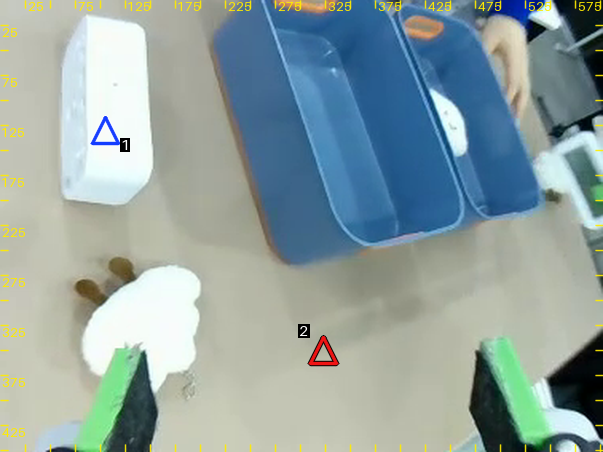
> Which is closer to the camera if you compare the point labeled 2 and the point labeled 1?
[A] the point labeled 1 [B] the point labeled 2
[A] the point labeled 1
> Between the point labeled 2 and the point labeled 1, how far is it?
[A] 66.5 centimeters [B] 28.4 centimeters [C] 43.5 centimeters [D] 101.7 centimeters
[B] 28.4 centimeters
